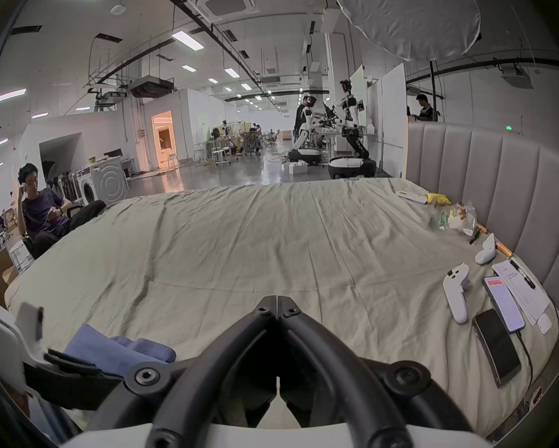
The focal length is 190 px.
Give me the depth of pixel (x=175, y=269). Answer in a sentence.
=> From the lens, pixel (x=175, y=269) is about 0.411 meters away.
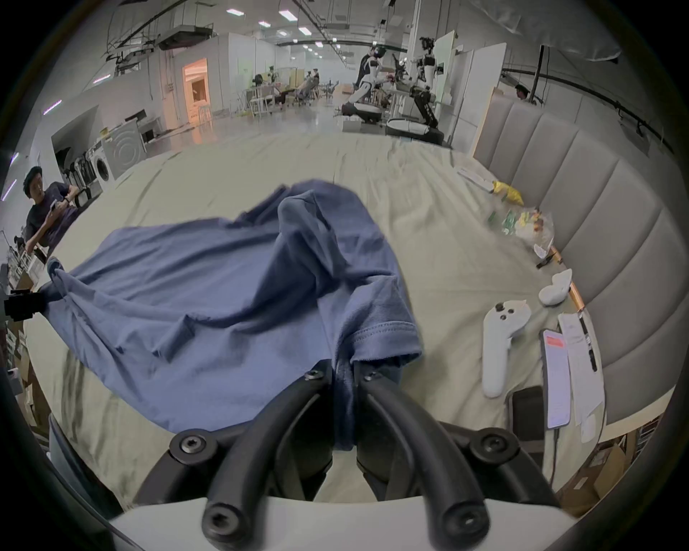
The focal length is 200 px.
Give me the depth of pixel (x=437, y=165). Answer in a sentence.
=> From the lens, pixel (x=437, y=165) is about 0.562 meters away.
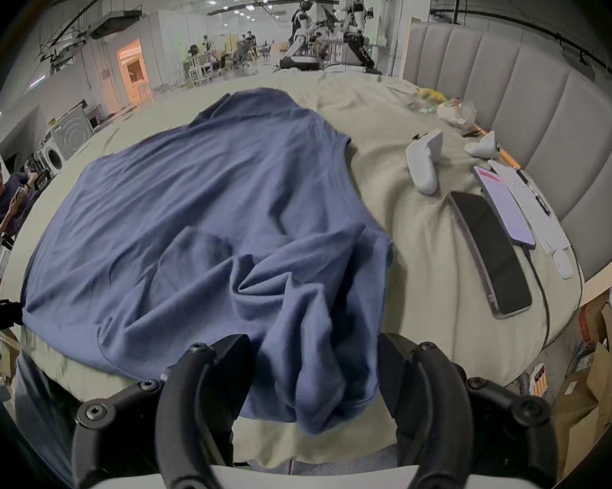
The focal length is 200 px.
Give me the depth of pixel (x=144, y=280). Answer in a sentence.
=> From the lens, pixel (x=144, y=280) is about 0.150 meters away.
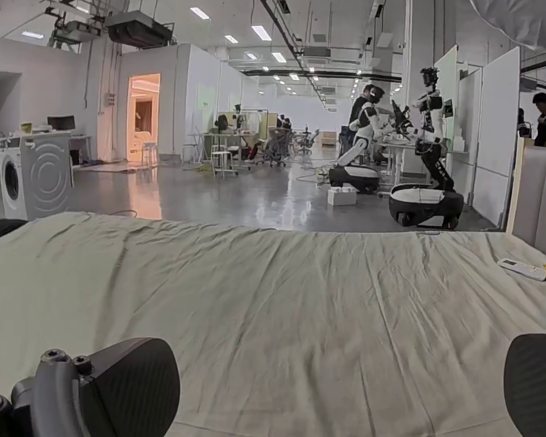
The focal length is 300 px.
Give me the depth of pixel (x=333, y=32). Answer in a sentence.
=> From the lens, pixel (x=333, y=32) is about 6.739 meters away.
